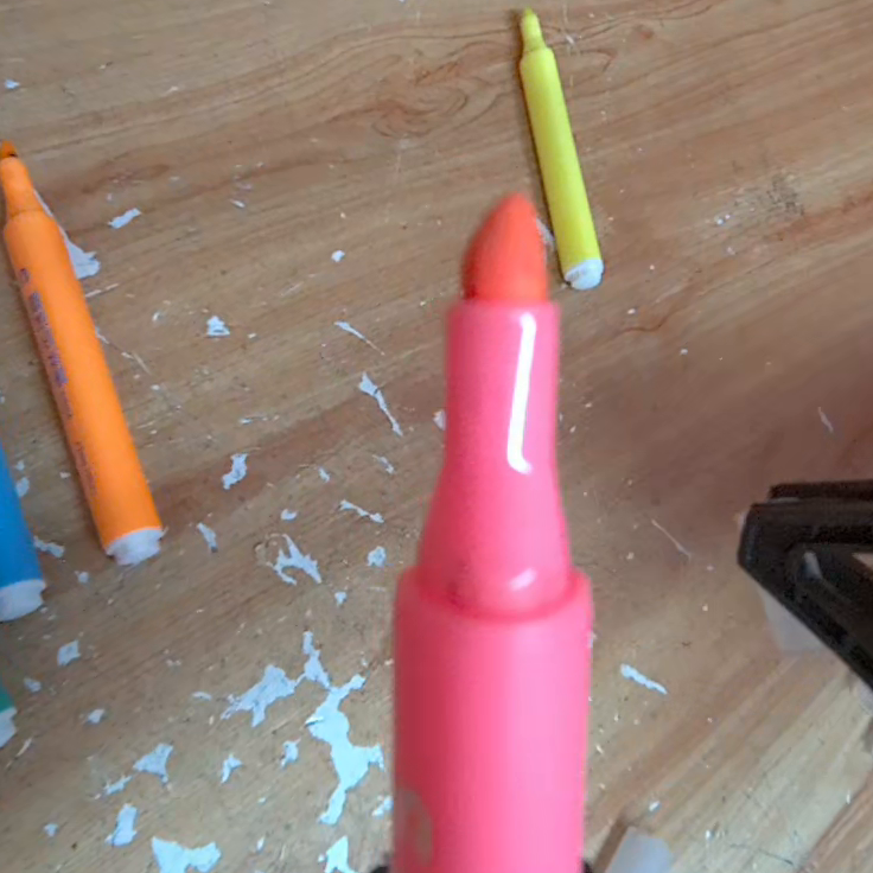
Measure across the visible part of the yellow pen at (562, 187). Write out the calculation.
Physical size ≈ 12.1 cm
Endpoints: (522, 12), (586, 288)
Apparent size = √((586 − 522)² + (288 − 12)²) = 283 px
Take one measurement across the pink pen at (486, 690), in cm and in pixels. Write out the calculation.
Physical size ≈ 1.4 cm
Endpoints: (395, 688), (587, 693)
Apparent size = √((587 − 395)² + (693 − 688)²) = 192 px
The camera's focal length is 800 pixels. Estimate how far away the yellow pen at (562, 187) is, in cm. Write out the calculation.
Distance from the camera = focal length × physical size ÷ apparent size = 800 × 12.1 ÷ 283 = 34.2 cm
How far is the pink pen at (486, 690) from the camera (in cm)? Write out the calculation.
Distance from the camera = focal length × physical size ÷ apparent size = 800 × 1.4 ÷ 192 = 5.8 cm
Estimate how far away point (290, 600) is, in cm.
23.8
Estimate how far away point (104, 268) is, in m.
0.247
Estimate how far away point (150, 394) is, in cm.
24.0
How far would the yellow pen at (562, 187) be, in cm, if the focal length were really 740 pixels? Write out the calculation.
Distance from the camera = focal length × physical size ÷ apparent size = 740 × 12.1 ÷ 283 = 31.6 cm
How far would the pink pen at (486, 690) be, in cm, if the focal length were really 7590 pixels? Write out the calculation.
Distance from the camera = focal length × physical size ÷ apparent size = 7590 × 1.4 ÷ 192 = 55.3 cm
